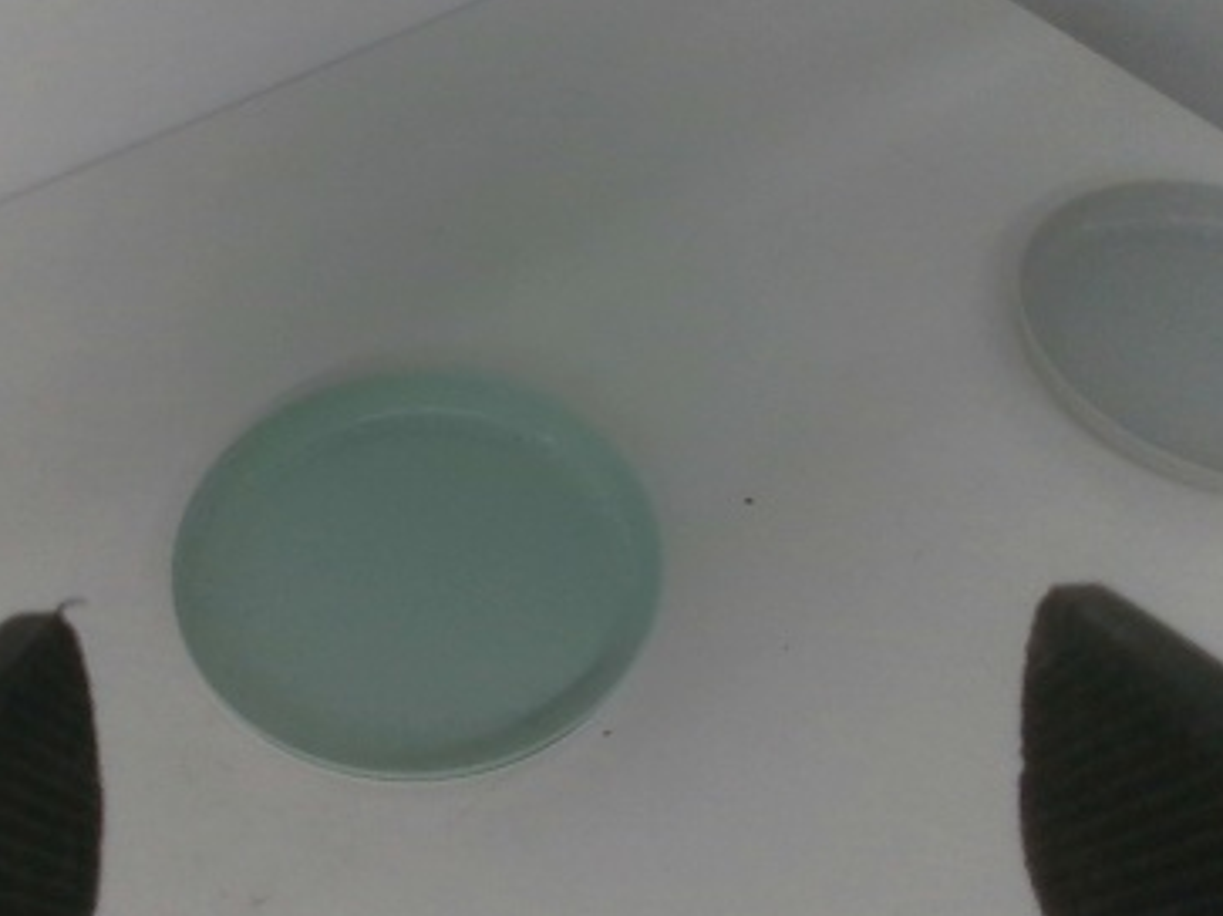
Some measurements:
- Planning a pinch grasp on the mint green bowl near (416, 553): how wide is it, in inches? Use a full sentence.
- To fit around the mint green bowl near (416, 553), the fingers should spread 7.3 inches.
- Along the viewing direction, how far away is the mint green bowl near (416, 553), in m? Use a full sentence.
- From where the picture was taken, the mint green bowl near (416, 553) is about 0.595 metres away.
